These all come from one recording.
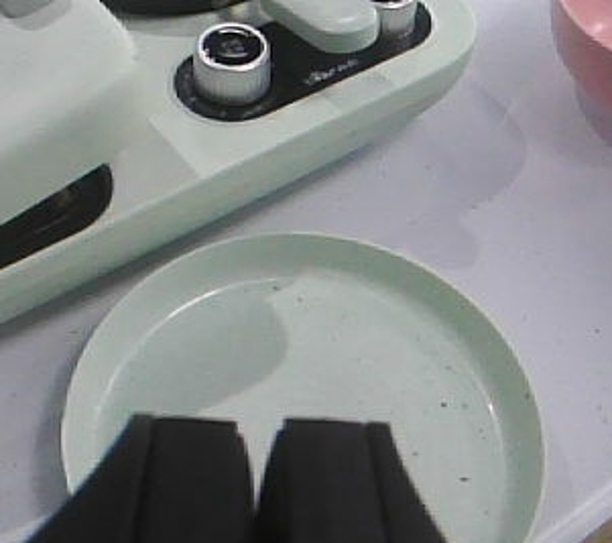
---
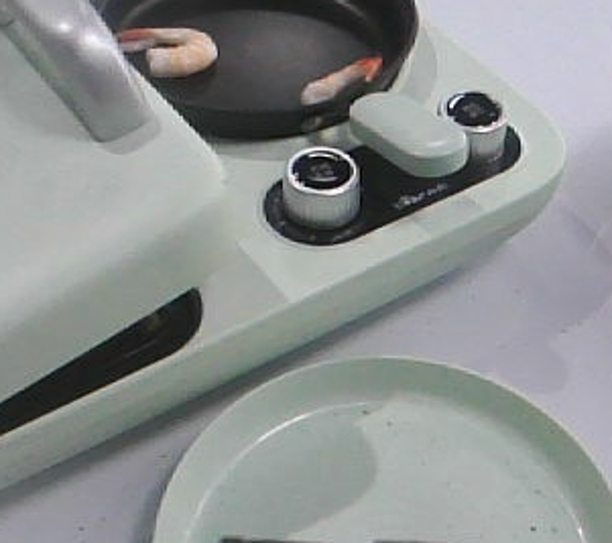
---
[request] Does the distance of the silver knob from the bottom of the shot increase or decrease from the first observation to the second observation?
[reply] decrease
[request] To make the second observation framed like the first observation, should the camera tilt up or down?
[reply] down
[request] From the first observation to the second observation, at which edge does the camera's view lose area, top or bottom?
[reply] bottom
